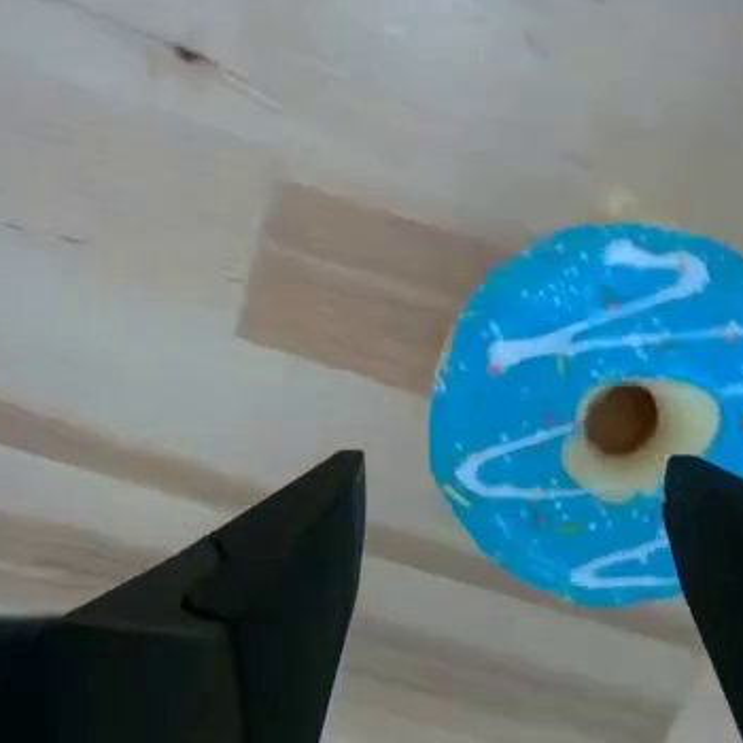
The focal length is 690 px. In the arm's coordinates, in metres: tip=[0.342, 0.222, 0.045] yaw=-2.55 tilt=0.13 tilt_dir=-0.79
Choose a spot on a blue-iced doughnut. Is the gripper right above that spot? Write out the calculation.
Blue-iced doughnut: at (627, 412)
Going straight down, the gripper lands at: (510, 425)
Gap right in the picture ≈ 0.026 m
Gap up in the picture ≈ -0.002 m
Picture right, in the arm's axes = (cos(yaw), sin(yaw)) = (cos(-2.55), sin(-2.55)) = (-0.830, -0.558)
Picture up, in the arm's axes = (-sin(yaw), cos(yaw)) = (0.558, -0.830)
Move = gap right · picture right + gap up · picture up = 0.026 · (-0.830, -0.558) + (-0.002) · (0.558, -0.830) = (-0.023, -0.013) m
Goal = tip + move = (0.342, 0.222) + (-0.023, -0.013) = (0.319, 0.209) m
Distance to move = √((-0.023)² + (-0.013)²) = 0.026 m
Lined up (within 0.02 m)? 0.026 ≥ 0.02, so no
